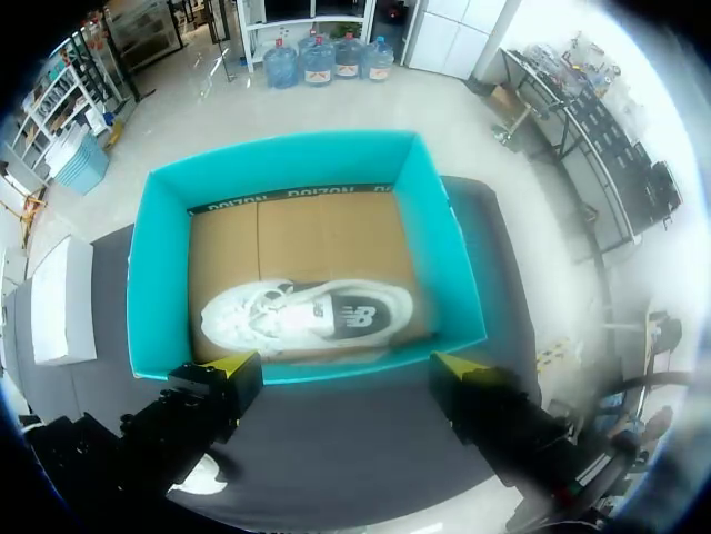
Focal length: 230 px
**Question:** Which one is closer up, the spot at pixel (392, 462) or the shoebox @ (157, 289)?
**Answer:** The shoebox @ (157, 289)

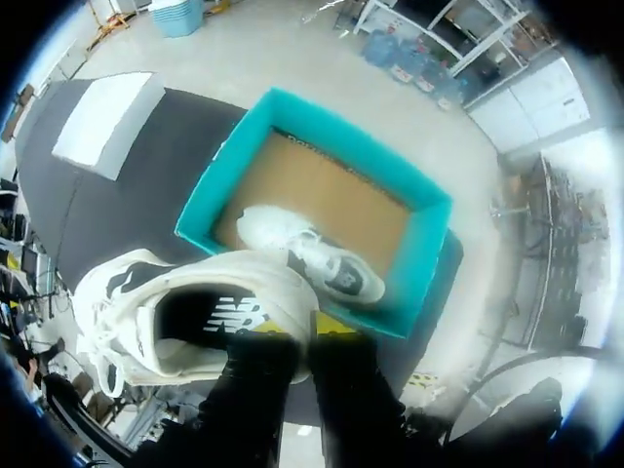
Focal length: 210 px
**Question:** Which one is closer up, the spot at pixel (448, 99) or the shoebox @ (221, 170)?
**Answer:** The shoebox @ (221, 170)

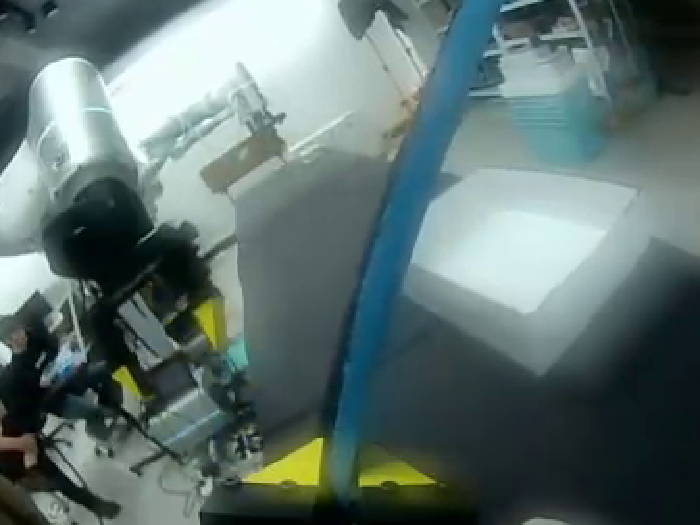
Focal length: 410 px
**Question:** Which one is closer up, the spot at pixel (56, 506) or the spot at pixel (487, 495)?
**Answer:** The spot at pixel (487, 495)

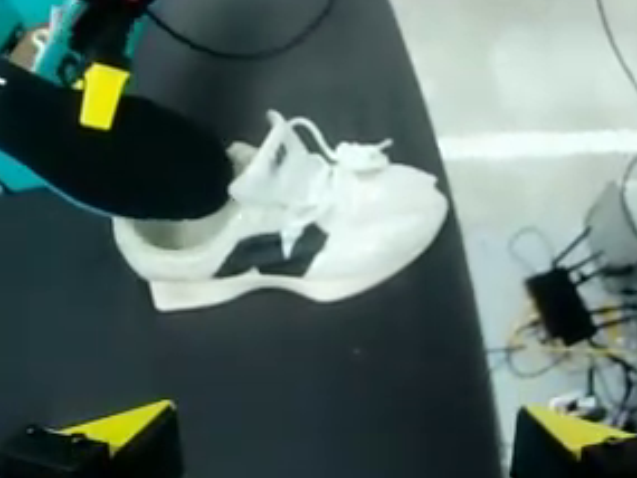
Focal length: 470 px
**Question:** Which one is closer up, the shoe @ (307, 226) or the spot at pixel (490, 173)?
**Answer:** The shoe @ (307, 226)

